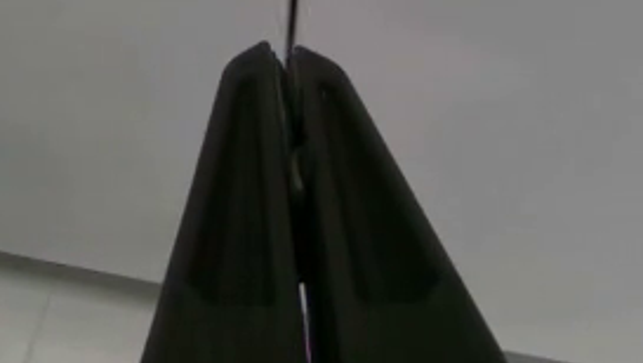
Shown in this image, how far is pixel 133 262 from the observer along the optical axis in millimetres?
648

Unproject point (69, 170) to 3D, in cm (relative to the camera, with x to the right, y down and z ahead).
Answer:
(-17.8, -0.7, 52.0)

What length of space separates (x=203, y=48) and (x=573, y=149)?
197 millimetres

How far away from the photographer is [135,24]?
0.367 metres

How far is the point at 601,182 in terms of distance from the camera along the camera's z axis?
435mm

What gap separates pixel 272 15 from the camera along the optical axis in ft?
1.150

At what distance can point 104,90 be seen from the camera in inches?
16.67

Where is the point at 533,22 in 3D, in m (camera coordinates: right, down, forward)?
(0.087, -0.067, 0.323)

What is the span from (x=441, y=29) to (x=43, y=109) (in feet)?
0.824

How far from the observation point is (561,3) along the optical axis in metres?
0.311

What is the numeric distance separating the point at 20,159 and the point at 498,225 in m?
0.322

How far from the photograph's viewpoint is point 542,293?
0.582 m

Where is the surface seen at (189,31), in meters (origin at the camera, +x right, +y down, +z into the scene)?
(-0.066, -0.074, 0.368)

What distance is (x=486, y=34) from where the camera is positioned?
13.15 inches

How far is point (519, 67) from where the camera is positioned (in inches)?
13.83

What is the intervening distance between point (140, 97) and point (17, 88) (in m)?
0.075
